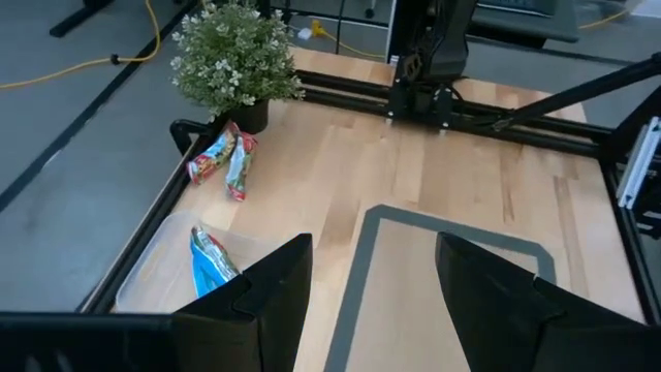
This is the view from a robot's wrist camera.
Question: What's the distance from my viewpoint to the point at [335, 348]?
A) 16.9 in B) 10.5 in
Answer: A

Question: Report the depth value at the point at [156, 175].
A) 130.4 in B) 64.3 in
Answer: B

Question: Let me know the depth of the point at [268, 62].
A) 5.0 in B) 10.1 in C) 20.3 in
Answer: C

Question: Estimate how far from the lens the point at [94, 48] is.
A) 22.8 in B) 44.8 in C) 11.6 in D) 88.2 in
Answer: D

